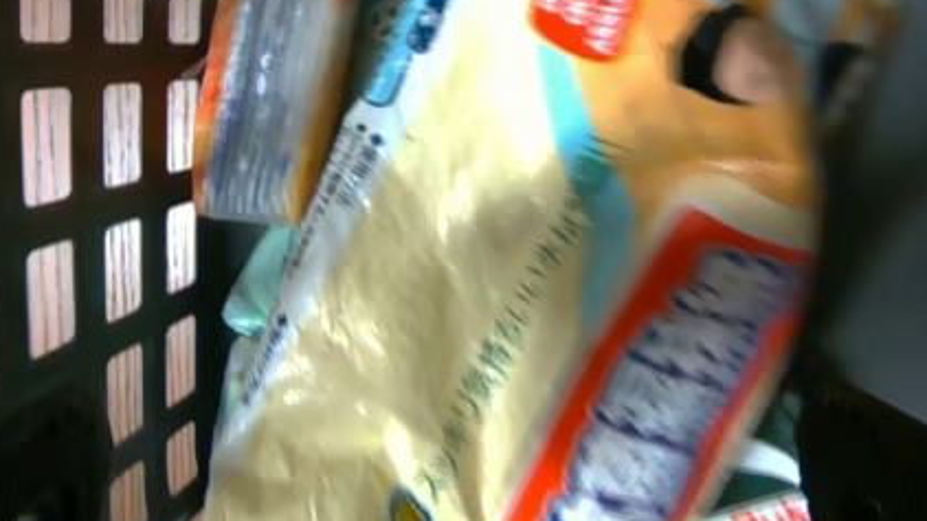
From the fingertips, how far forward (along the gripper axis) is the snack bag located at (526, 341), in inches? 2.0 inches.
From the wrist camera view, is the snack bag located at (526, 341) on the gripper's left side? No.
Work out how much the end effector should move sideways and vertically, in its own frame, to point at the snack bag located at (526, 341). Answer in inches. 0.7 inches to the right, 1.1 inches down.
